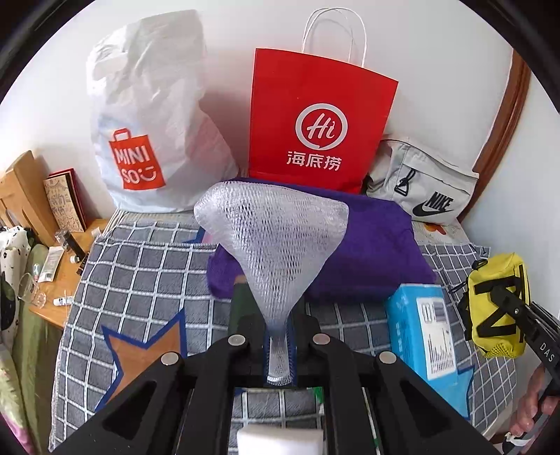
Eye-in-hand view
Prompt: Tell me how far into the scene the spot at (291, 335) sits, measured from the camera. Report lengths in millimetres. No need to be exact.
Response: Approximately 81 mm.

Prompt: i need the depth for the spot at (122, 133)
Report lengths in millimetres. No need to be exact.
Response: Approximately 198 mm.

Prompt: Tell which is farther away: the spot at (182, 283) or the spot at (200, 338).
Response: The spot at (182, 283).

